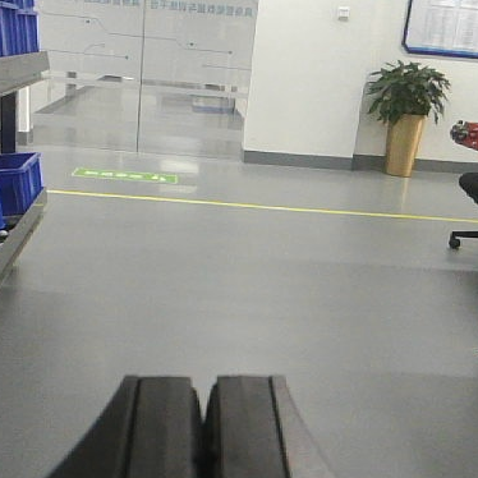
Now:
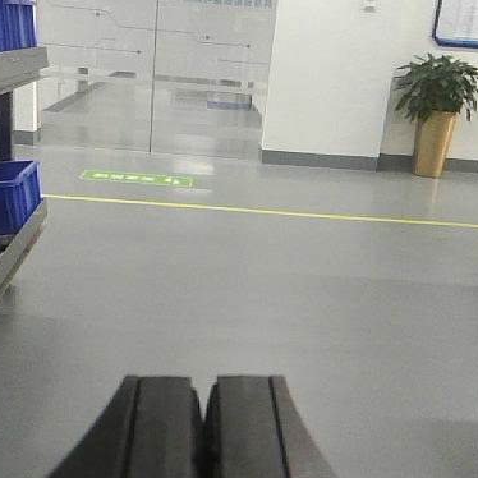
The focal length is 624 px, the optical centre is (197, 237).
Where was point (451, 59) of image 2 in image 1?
[419, 66]
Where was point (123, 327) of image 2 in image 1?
[116, 301]
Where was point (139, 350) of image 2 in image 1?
[132, 319]
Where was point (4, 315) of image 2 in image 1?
[10, 289]
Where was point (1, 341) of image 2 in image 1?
[9, 311]
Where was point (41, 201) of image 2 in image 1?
[42, 189]
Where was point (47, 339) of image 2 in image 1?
[50, 310]
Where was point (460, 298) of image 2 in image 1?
[418, 279]
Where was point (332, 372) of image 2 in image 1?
[301, 337]
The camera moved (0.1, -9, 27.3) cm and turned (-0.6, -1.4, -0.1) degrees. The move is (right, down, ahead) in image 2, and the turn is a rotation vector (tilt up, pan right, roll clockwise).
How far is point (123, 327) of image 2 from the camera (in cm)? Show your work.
Match in image 1: (116, 301)
Lens distortion: small
Corrected for the turn = (116, 301) rotated by (0.6, 1.4, 0.1) degrees = (131, 294)
Parallax in y = 294 - 327 = -33 px
Pixels from centre = 294 - 237 = 57 px
Depth = (focal length * move down - pixels from centre * move ahead) / parallax = (624 * (-9) - 57 * 27.3) / (-33) = (-5616 - 1556.1) / (-33) = -7172.1 / (-33) = 217.3 cm
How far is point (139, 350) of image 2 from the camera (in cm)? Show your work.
Match in image 1: (132, 319)
Lens distortion: small
Corrected for the turn = (132, 319) rotated by (0.6, 1.4, 0.1) degrees = (147, 312)
Parallax in y = 312 - 350 = -38 px
Pixels from centre = 312 - 237 = 75 px
Depth = (focal length * move down - pixels from centre * move ahead) / parallax = (624 * (-9) - 75 * 27.3) / (-38) = (-5616 - 2047.5) / (-38) = -7663.5 / (-38) = 201.7 cm
